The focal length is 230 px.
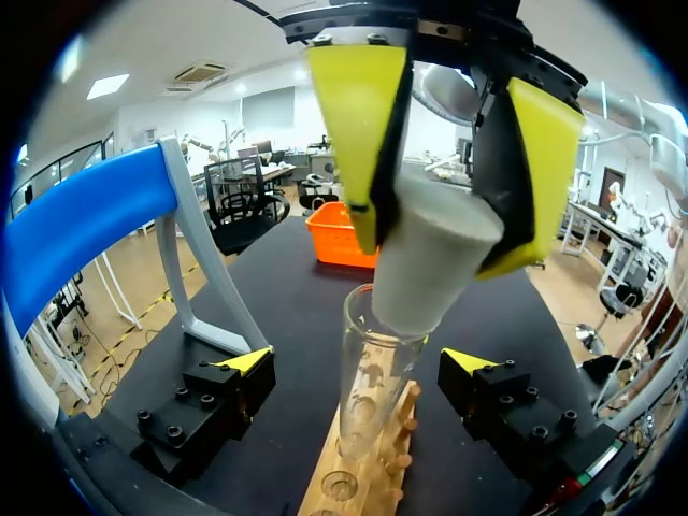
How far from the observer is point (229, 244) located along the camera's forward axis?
1217 millimetres

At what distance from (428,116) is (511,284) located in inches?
200.05

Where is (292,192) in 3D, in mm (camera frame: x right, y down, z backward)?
(-1157, -1425, -4048)

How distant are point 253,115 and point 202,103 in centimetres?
149.3

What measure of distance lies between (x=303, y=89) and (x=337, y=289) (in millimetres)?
5747

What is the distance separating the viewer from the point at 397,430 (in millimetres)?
173

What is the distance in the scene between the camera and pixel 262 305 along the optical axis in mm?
351

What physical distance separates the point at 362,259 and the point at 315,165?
3.65m

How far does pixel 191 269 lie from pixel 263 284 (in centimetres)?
199.7

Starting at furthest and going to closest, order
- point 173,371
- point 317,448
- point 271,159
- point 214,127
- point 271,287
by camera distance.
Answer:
1. point 214,127
2. point 271,159
3. point 271,287
4. point 173,371
5. point 317,448

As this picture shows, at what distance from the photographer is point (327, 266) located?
18.08 inches

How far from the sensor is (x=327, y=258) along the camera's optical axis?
0.46 m

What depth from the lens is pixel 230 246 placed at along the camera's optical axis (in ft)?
3.91

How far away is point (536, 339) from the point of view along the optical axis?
0.28 metres

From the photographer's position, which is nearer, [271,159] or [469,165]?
[271,159]

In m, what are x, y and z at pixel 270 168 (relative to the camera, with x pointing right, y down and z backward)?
(-0.818, -0.978, -1.971)

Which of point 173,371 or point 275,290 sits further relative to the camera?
point 275,290

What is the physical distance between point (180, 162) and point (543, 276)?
2770mm

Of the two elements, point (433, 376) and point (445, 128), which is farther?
point (445, 128)

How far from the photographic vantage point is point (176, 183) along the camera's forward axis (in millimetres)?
147

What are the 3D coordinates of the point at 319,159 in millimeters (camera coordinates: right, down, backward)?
(-578, -1832, -3510)

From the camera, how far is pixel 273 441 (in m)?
0.17

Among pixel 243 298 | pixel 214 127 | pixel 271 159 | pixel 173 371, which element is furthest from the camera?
pixel 214 127
